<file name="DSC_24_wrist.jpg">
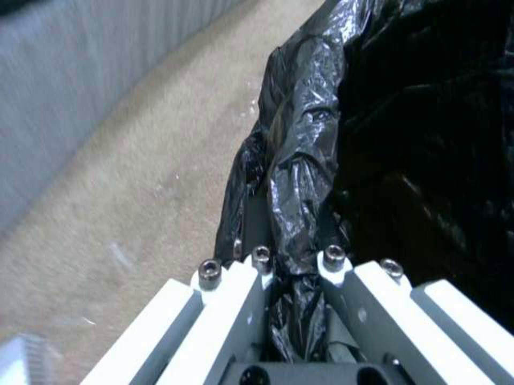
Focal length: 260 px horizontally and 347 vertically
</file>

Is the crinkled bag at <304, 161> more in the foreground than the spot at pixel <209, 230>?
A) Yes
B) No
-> A
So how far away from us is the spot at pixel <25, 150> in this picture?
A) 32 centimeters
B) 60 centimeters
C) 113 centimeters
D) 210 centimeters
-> A
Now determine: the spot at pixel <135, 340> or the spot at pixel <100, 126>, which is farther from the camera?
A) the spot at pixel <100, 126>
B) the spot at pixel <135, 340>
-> A
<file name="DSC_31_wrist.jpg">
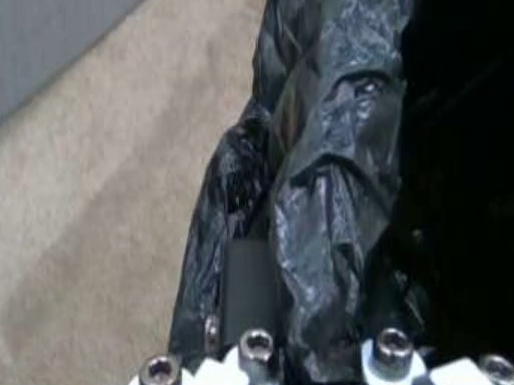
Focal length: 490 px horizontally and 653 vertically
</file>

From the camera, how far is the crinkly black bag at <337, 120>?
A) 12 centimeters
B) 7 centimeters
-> A
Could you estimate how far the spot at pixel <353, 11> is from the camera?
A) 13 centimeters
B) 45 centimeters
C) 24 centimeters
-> A
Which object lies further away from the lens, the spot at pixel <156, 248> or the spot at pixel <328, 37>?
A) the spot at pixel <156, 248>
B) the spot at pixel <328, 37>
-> A
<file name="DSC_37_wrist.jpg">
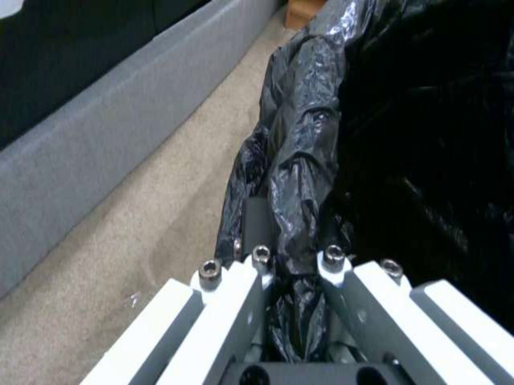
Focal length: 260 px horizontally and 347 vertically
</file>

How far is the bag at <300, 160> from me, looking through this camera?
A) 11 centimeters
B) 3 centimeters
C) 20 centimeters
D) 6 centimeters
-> A
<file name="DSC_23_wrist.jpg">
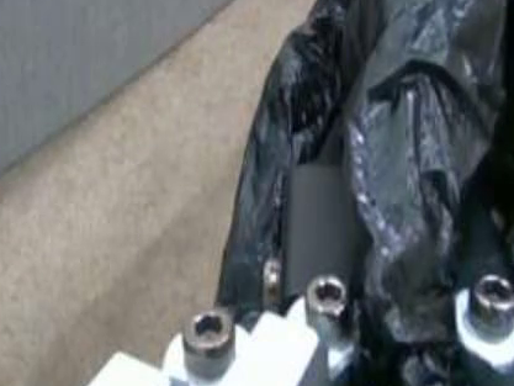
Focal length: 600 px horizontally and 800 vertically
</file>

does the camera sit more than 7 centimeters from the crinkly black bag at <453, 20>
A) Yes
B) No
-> A
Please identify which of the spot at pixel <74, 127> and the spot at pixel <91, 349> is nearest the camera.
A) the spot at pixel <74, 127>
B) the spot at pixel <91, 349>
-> B
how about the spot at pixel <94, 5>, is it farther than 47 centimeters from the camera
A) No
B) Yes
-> B
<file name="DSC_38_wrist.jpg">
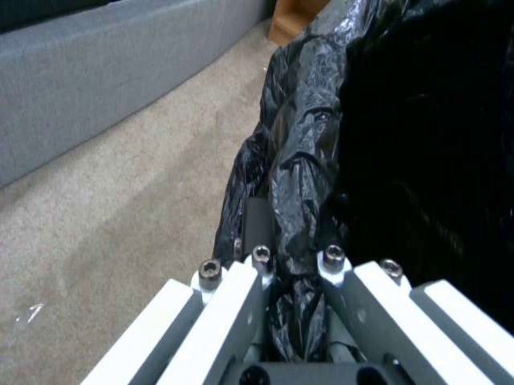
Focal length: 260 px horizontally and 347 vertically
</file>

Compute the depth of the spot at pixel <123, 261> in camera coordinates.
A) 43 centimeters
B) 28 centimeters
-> A
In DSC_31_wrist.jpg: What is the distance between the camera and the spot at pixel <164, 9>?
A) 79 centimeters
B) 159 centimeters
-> A
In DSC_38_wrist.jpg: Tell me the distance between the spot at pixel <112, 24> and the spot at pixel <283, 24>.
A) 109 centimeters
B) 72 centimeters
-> B
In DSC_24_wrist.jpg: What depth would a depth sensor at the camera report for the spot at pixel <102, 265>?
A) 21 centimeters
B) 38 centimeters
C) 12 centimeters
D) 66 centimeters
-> B
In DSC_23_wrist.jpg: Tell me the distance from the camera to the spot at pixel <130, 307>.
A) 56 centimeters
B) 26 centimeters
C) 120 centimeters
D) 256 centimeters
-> A
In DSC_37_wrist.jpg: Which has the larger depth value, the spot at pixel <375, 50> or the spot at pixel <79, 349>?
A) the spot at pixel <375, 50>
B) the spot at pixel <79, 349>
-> B
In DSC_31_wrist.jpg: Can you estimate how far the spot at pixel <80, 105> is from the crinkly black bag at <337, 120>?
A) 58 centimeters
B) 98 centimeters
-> A
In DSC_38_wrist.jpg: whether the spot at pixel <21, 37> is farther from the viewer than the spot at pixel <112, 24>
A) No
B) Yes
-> A
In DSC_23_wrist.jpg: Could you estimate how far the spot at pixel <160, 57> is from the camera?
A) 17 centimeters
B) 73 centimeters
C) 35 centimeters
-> B
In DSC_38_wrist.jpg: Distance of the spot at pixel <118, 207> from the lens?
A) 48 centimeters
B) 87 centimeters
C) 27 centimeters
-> A
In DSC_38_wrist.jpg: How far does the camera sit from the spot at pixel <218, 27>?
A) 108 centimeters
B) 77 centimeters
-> B
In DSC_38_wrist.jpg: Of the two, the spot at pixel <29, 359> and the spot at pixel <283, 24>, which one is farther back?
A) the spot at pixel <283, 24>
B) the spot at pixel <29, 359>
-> A
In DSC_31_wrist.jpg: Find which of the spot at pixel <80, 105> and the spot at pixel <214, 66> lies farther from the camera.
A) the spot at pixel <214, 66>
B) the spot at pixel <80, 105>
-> A
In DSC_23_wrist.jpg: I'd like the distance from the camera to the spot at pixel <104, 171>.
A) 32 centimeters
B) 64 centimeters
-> B
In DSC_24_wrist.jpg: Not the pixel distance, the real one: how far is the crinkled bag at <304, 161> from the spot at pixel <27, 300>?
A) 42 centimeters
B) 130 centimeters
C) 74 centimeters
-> A
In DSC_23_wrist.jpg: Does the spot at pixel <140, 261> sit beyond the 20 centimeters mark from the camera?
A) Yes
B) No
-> A
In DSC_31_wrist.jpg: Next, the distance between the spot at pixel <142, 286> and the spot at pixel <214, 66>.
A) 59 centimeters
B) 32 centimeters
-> B
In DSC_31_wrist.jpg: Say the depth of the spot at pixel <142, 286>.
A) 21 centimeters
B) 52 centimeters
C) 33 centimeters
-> B
